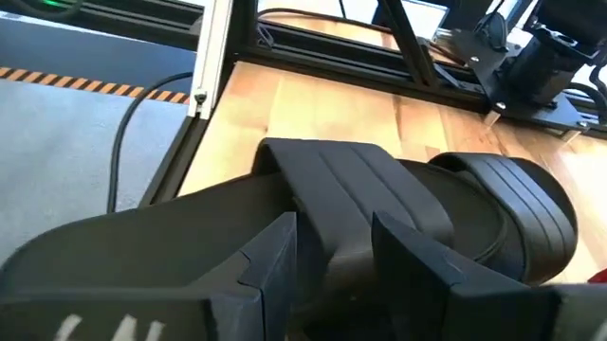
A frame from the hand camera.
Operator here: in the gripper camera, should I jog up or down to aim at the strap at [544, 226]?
Down.
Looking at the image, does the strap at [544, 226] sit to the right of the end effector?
Yes.
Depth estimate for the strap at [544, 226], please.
Roughly 17.3 cm.
